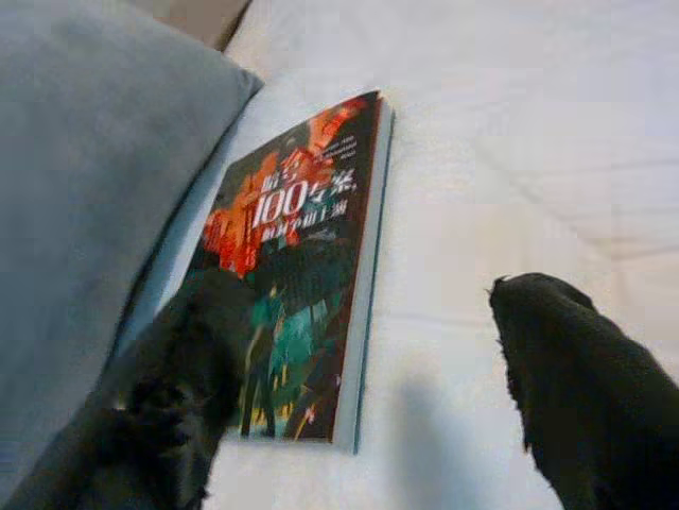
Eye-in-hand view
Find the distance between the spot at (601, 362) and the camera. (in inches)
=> 2.6 inches
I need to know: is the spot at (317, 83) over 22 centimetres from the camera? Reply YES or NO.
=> YES
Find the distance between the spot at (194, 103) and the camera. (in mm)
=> 379 millimetres
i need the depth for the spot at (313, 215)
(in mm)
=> 247 millimetres
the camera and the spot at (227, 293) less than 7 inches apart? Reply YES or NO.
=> YES
